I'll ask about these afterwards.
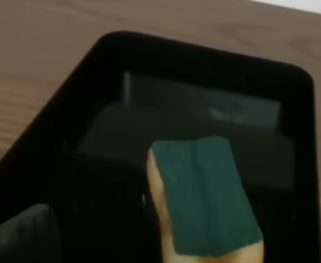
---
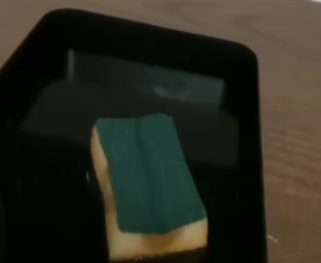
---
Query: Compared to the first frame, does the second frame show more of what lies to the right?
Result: yes
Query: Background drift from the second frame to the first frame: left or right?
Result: right
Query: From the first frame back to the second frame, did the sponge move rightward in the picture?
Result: no
